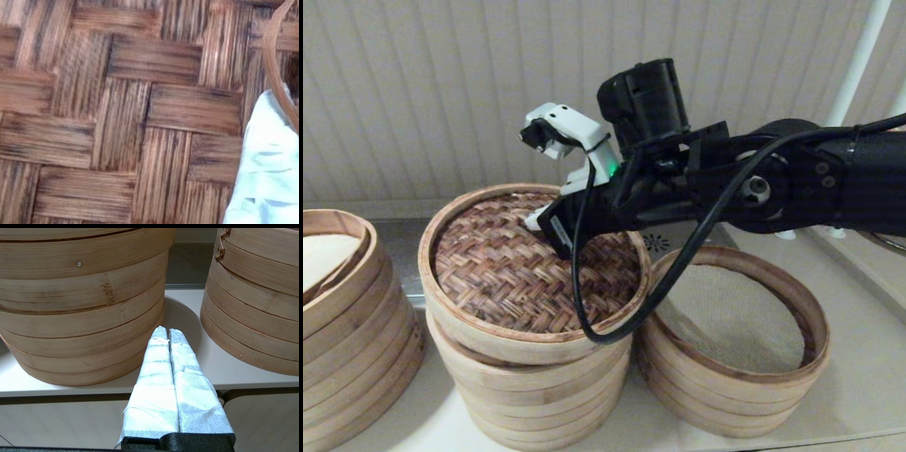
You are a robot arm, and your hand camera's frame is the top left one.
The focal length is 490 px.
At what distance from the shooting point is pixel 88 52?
15.4 centimetres

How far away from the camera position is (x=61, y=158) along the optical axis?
150mm

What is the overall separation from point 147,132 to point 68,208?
0.030 m

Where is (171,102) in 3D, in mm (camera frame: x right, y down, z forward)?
(7, -3, 146)

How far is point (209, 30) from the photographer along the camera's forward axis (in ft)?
0.489

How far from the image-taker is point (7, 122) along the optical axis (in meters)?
0.155

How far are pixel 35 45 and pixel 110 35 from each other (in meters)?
0.022

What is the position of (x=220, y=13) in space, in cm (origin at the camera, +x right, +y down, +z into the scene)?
(2.2, -3.0, 15.0)

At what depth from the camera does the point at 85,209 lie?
0.477 feet

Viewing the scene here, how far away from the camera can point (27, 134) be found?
153 mm

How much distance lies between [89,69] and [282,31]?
0.192 feet

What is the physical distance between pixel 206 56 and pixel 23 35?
0.054 metres

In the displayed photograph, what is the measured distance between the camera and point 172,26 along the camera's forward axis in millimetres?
151

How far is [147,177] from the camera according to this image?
14.4 centimetres

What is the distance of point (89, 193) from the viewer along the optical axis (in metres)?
0.146

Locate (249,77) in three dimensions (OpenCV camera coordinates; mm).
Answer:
(29, -10, 143)

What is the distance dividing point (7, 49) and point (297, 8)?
8.8 centimetres

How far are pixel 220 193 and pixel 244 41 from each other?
1.80 inches
